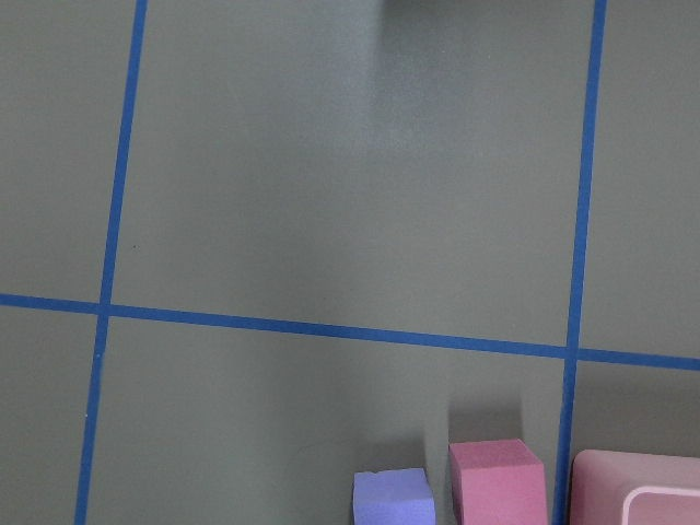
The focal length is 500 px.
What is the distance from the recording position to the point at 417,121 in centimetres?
43.6

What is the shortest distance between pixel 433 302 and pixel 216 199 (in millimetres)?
208

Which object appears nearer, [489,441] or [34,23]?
[489,441]

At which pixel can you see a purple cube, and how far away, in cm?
(394, 498), 37.4 cm

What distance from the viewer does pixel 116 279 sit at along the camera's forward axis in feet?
1.449

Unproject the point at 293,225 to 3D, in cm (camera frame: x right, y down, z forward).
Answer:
(-4.9, -3.0, 43.7)

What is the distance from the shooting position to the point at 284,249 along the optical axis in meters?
0.437

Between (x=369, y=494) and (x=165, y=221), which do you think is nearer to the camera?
(x=369, y=494)

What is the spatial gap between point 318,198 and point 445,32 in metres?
0.182

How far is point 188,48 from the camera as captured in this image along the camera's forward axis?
0.446 meters

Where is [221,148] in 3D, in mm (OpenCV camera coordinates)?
(-113, -99, 442)

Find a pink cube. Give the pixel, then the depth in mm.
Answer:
(498, 481), 363 mm

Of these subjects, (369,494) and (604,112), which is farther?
(604,112)

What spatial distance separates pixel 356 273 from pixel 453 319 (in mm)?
91

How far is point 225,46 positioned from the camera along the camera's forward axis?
0.445 metres

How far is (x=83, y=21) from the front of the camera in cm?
45.0

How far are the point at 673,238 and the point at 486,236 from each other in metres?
0.156

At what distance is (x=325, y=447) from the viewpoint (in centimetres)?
42.9

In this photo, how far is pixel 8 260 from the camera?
0.446 metres
